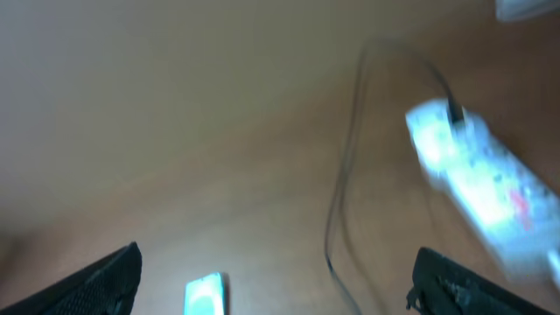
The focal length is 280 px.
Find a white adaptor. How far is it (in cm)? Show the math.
Pixel: (508, 204)
Edges: (463, 214), (523, 165)
Apparent span = sqrt((523 - 463)**2 + (214 - 165)**2) = 77 px
Real span ~ 7.6 cm
Depth = focal length * real span / apparent span = 280 * 7.6 / 77 = 27.6 cm
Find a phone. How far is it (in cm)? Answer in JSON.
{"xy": [205, 290], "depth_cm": 39.9}
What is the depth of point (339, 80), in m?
0.53
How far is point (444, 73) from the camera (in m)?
0.42
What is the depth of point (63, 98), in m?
0.54
